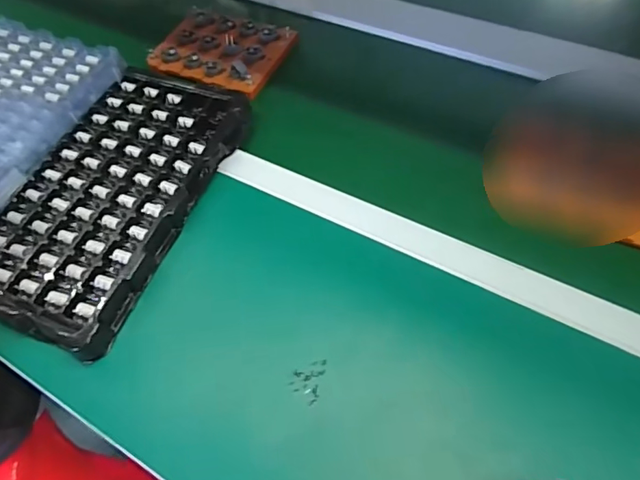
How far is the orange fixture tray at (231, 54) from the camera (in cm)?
73.1
